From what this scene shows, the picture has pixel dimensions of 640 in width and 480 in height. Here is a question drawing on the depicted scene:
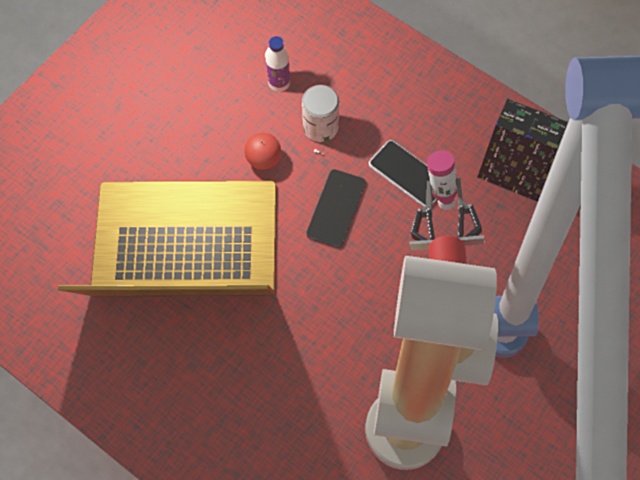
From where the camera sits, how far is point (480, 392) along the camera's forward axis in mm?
1719

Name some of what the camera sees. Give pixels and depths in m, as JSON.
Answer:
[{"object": "can", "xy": [320, 113], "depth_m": 1.819}, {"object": "laptop", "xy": [183, 239], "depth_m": 1.823}]

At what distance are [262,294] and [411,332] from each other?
0.617 meters

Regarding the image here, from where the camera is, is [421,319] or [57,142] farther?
[57,142]

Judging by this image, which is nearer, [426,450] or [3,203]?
[426,450]

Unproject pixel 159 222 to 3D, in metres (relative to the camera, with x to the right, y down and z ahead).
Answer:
(-0.320, -0.035, 1.838)

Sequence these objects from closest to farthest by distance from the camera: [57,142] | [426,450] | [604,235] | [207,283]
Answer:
[604,235]
[426,450]
[207,283]
[57,142]

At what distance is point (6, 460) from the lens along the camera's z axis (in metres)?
2.404

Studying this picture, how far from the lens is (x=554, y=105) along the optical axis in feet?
9.193

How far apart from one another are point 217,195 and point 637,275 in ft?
2.772

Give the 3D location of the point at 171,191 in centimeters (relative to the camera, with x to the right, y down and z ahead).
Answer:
(-30.0, -9.8, 186.4)

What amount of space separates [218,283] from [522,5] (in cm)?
165.1

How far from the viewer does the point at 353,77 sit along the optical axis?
197.8cm

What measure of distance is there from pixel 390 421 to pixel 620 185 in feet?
1.896

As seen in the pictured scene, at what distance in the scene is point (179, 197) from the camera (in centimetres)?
185.9

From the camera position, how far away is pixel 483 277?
46.53 inches

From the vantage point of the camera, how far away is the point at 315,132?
188.0cm

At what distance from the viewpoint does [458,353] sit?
128.0cm
